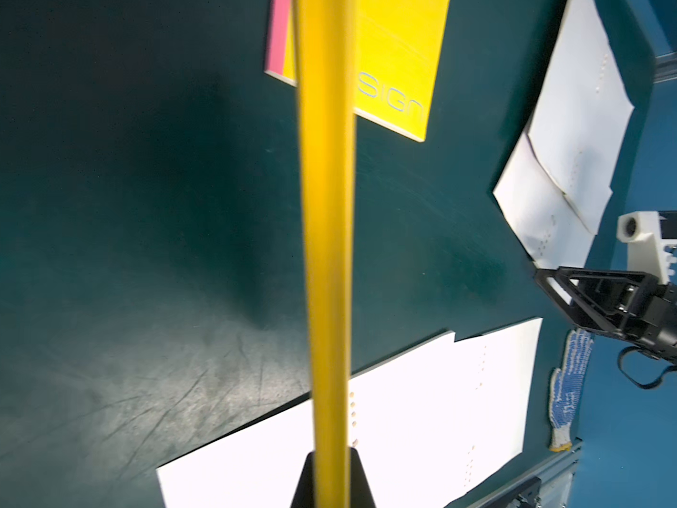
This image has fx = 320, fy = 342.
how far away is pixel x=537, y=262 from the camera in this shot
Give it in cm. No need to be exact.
Roughly 44 cm from the viewpoint.
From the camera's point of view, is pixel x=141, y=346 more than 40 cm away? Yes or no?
No
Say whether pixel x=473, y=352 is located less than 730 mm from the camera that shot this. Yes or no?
Yes
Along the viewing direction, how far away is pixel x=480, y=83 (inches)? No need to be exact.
Looks like 13 in.
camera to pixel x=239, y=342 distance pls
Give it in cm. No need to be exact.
Close to 22 cm.
